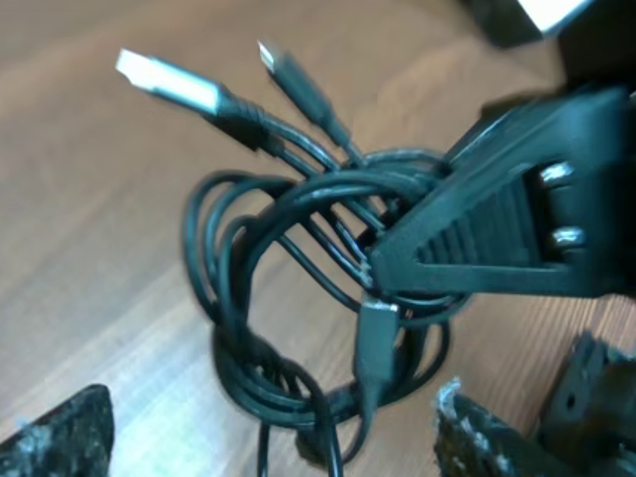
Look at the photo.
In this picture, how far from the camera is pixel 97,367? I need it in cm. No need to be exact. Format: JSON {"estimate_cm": 42}
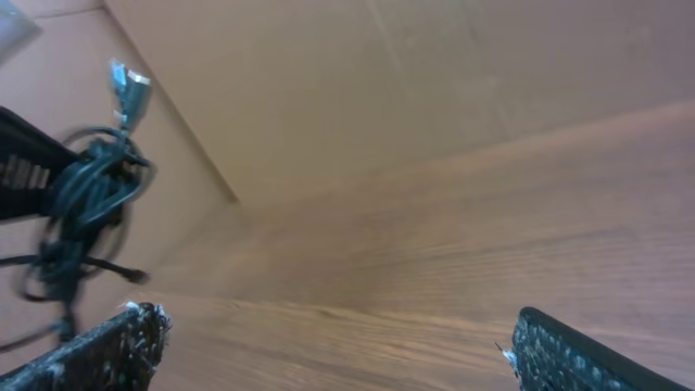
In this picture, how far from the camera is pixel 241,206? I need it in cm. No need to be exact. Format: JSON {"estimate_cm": 105}
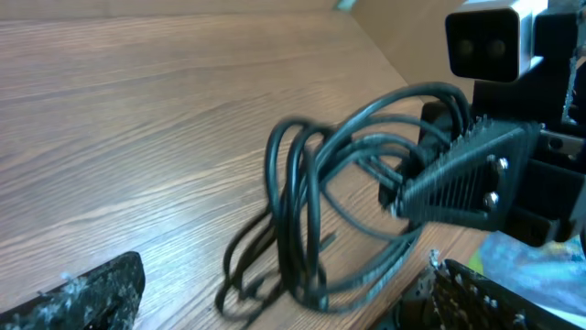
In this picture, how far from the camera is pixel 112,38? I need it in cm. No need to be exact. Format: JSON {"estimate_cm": 56}
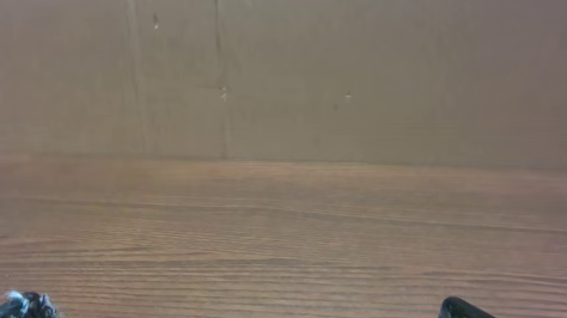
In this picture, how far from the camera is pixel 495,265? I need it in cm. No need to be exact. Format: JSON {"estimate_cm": 39}
